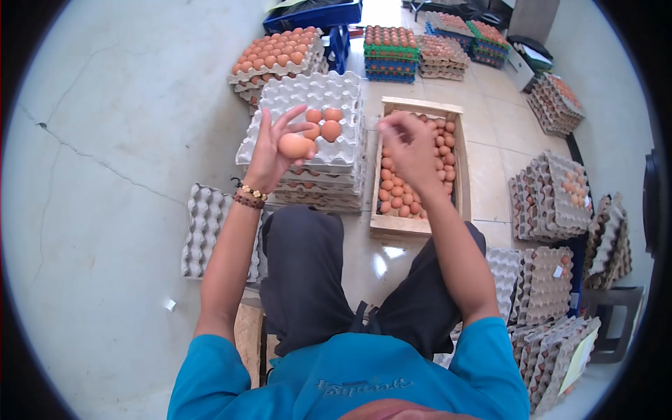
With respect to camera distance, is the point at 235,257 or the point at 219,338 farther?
the point at 235,257

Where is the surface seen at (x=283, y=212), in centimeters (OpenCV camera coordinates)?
(-8.5, 1.6, 38.2)

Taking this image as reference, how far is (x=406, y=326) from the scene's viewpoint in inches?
14.76

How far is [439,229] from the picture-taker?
29.5 centimetres

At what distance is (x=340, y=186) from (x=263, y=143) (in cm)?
31.5

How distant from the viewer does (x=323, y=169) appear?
50.8 centimetres

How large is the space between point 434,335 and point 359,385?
0.647 feet

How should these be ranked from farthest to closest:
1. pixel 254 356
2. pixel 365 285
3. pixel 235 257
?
pixel 365 285, pixel 254 356, pixel 235 257

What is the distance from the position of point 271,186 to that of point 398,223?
1.359 feet

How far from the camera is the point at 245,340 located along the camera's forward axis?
58.4 centimetres

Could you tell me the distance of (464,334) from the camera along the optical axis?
0.237m

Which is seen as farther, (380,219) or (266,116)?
(380,219)

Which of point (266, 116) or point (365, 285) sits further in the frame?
point (365, 285)

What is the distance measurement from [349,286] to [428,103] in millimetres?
789

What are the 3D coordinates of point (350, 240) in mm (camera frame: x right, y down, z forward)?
(73, 142, 817)

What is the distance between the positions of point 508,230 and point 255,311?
42.89 inches

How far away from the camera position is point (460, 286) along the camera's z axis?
0.899 ft

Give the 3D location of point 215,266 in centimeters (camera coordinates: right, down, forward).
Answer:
(-18.3, 10.0, 29.6)

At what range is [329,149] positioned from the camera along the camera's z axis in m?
0.482

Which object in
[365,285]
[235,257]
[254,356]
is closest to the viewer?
[235,257]

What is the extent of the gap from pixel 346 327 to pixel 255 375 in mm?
458

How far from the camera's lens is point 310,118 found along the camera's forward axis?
0.479 metres

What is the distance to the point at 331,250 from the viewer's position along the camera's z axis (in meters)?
0.416
